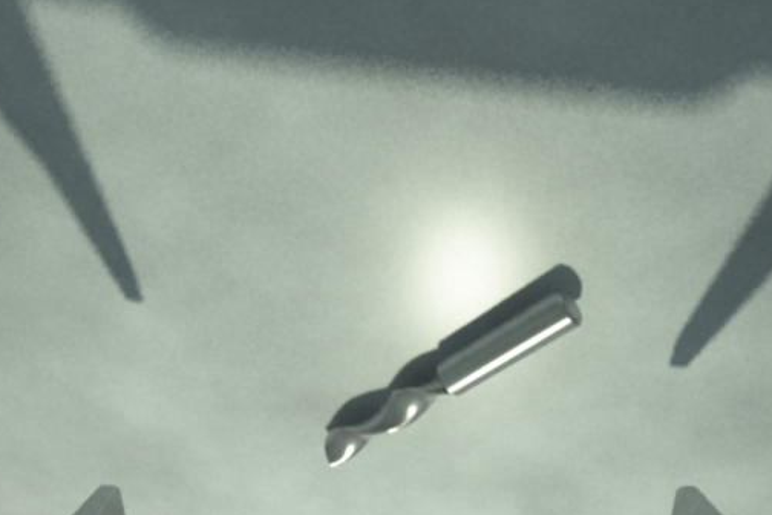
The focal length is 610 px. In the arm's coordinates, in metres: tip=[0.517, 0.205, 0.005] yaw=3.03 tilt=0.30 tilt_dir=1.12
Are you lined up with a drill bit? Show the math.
Drill bit: pixel (463, 371)
Where the gripper would land: (408, 410)
Gap right in the image ≈ 0.011 m
Gap up in the image ≈ 0.015 m
Image right, in the arm's axes = (cos(yaw), sin(yaw)) = (cos(3.03), sin(3.03)) = (-0.994, 0.111)
Image up, in the arm's axes = (-sin(yaw), cos(yaw)) = (-0.111, -0.994)
Move = gap right × image right + gap up × image up = 0.011 × (-0.994, 0.111) + 0.015 × (-0.111, -0.994) = (-0.013, -0.014) m
New position = tip + move = (0.517, 0.205) + (-0.013, -0.014) = (0.504, 0.191) m
Length of the move = √((-0.013)² + (-0.014)²) = 0.019 m
Lined up (within 0.02 m)? 0.019 < 0.02, so yes
